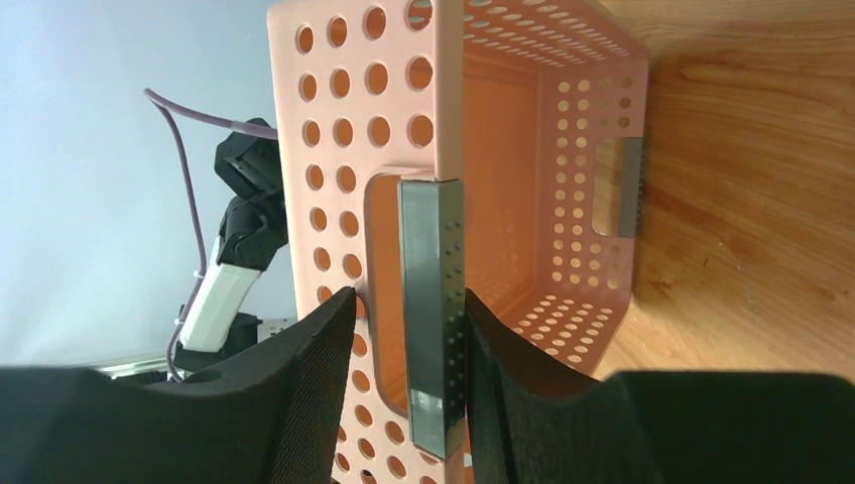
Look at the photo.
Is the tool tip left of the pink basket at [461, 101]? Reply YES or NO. YES
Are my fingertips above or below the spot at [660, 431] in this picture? above
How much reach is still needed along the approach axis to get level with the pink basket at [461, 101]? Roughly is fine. 2 cm
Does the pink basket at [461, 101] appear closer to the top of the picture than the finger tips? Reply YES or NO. YES
